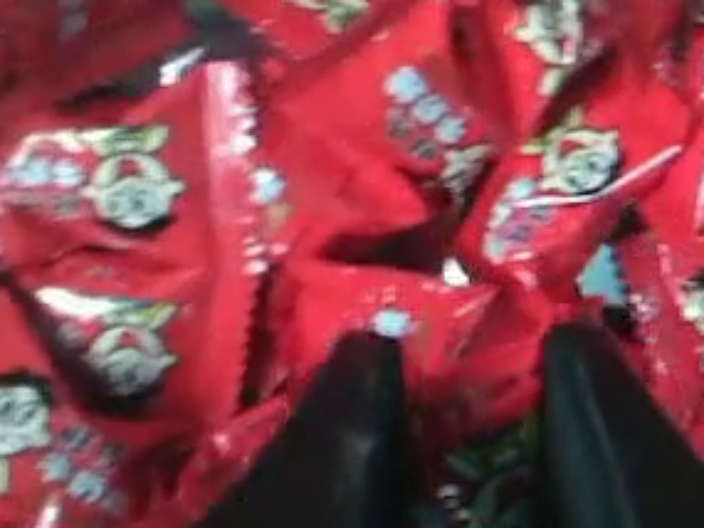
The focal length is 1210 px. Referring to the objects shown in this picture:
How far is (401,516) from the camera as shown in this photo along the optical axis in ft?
0.364

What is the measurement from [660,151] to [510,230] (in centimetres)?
2.3

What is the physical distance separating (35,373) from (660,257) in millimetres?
87

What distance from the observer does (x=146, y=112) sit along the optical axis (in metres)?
0.170

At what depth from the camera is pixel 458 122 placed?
0.163 m

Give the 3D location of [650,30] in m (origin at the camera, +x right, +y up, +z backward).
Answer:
(0.038, 0.030, -0.152)

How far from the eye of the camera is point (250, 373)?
186 mm

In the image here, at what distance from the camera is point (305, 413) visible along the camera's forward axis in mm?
100

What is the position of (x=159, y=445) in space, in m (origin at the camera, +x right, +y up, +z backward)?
(-0.026, -0.025, -0.178)

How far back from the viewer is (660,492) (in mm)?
88

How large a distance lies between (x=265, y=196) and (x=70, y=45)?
0.109 ft

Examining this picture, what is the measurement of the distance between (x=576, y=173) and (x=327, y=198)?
0.035 meters

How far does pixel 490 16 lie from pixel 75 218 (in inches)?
2.54

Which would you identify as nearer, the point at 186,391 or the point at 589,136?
the point at 589,136

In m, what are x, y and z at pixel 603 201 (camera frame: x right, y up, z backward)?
(0.034, 0.008, -0.164)

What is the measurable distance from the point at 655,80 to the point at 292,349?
0.219ft

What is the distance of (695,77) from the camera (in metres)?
0.154

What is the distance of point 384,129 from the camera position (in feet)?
0.533

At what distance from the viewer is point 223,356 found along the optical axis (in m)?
0.182
